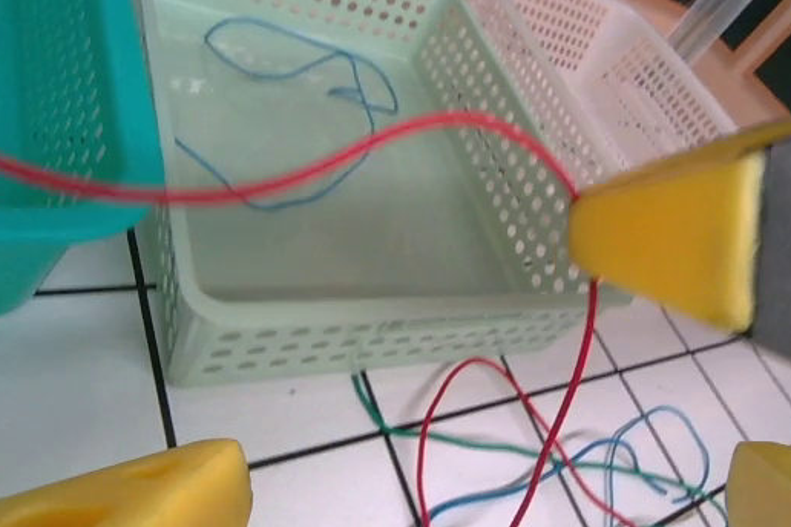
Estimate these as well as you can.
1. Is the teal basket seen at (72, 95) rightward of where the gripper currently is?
No.
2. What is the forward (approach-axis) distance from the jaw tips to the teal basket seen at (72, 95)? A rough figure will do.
Around 19 centimetres.
